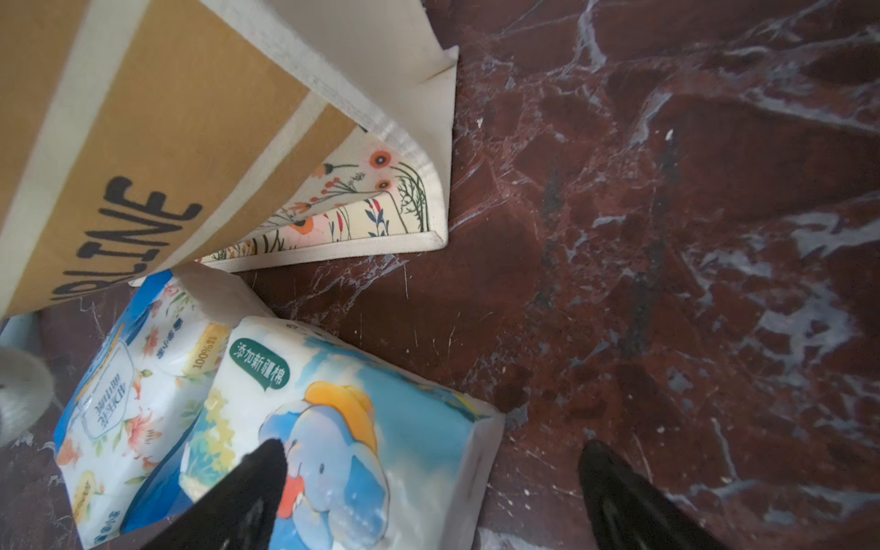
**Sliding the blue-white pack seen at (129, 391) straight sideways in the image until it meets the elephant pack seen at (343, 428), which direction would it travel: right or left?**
Right.

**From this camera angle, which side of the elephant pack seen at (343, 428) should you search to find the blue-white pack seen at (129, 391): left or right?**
Left.

